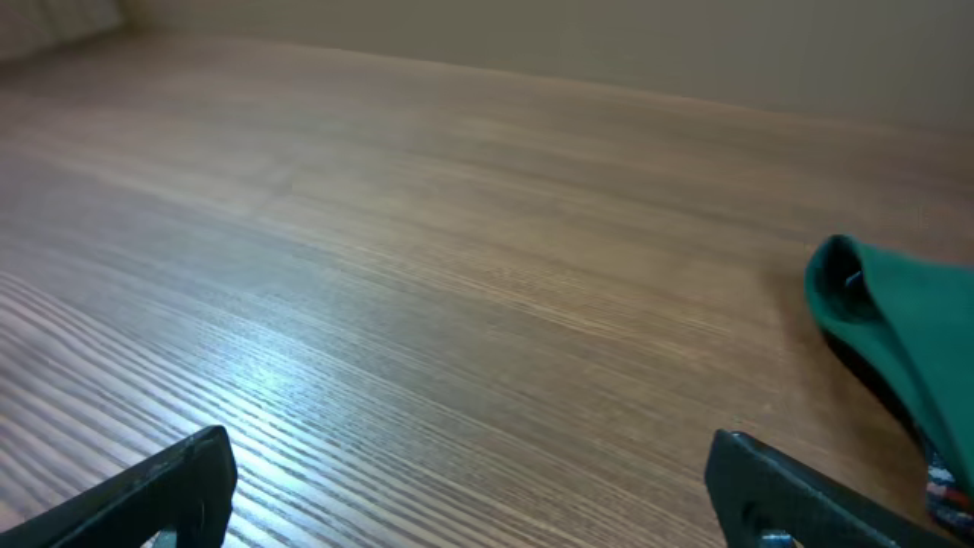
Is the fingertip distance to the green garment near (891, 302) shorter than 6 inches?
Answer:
No.
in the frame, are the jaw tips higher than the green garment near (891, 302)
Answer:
No.
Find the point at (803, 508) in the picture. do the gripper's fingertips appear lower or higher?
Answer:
Higher.
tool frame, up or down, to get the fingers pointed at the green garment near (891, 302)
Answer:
Down.
